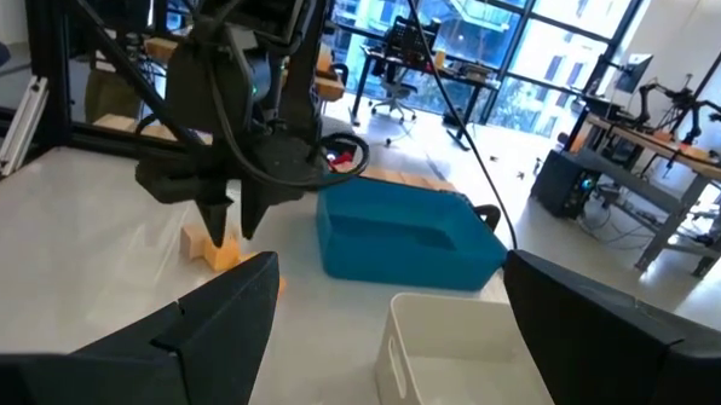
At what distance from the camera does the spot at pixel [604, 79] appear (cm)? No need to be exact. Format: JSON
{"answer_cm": 373}
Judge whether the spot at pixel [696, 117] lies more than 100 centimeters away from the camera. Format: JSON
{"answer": true}
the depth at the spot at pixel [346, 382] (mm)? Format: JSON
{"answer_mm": 362}
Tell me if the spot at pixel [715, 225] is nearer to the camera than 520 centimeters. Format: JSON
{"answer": true}
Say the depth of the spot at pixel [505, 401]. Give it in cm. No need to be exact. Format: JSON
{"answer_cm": 38}
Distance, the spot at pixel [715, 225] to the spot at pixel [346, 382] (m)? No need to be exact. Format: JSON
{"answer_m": 3.69}
